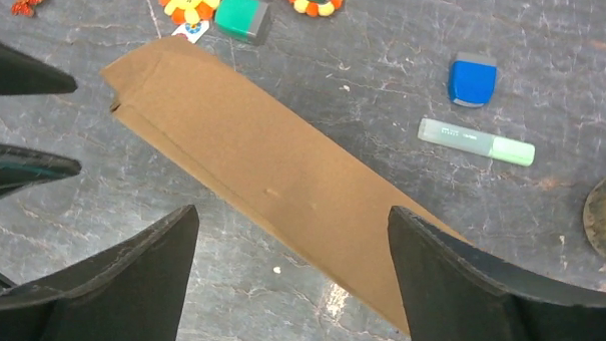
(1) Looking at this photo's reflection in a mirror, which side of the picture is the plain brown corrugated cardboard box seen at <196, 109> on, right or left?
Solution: Right
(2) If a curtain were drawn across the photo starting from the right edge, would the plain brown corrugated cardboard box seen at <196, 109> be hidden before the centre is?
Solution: No
